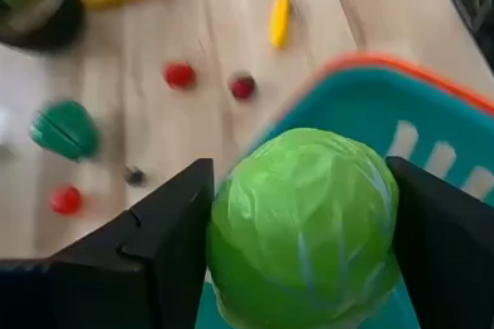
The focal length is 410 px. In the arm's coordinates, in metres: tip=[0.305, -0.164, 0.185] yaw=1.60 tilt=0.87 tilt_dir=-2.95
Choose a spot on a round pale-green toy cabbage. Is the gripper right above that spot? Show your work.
Round pale-green toy cabbage: pixel (302, 222)
Going straight down, the gripper lands at: (305, 180)
Offset right in the image ~ 0.002 m
Offset up in the image ~ -0.018 m
Image right, in the arm's axes = (cos(yaw), sin(yaw)) = (cos(1.60), sin(1.60)) = (-0.029, 1.000)
Image up, in the arm's axes = (-sin(yaw), cos(yaw)) = (-1.000, -0.029)
Move = offset right * image right + offset up * image up = 0.002 * (-0.029, 1.000) + (-0.018) * (-1.000, -0.029) = (0.018, 0.003) m
Goal = tip + move = (0.305, -0.164) + (0.018, 0.003) = (0.323, -0.161) m
Distance to move = sqrt(0.018**2 + 0.003**2) = 0.018 m
Lined up (within 0.02 m)? 0.018 < 0.02, so yes
